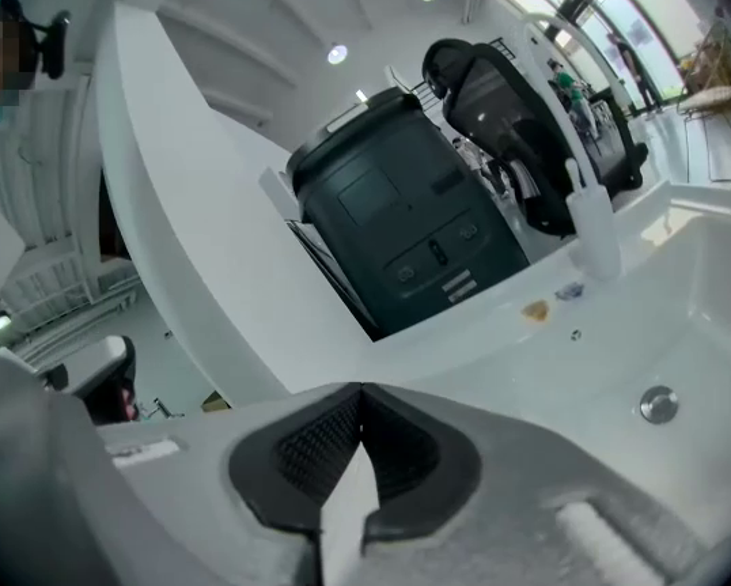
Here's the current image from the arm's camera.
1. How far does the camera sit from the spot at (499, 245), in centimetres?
56.3 centimetres
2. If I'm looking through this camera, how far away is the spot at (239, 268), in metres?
0.273 metres
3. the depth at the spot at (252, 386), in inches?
11.1 inches
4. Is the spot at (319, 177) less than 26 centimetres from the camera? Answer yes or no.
No
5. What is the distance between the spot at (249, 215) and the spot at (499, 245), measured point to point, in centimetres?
67.3 centimetres
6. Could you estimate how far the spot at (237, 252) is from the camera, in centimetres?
28.0 centimetres
